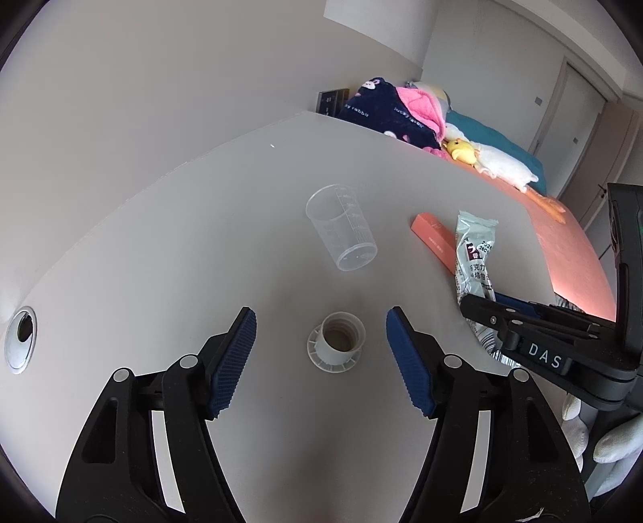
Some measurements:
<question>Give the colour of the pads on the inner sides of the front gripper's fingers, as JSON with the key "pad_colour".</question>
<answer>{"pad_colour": "blue"}</answer>
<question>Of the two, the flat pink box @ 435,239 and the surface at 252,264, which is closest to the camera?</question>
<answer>The surface at 252,264</answer>
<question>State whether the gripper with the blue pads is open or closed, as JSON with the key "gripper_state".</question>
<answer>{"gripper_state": "open"}</answer>
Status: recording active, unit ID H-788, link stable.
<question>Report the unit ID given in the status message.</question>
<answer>The unit ID is H-788.</answer>
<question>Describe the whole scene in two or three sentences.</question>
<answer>A black two-fingered gripper with blue pads reaches over a pale table holding a clear plastic cup, a small white cup-like object, a flat reddish-pink item and a shiny packet. Another black device marked DAS comes in from the right, near a white-gloved hand. In the background are a bed with a pile of soft items and a doorway.</answer>
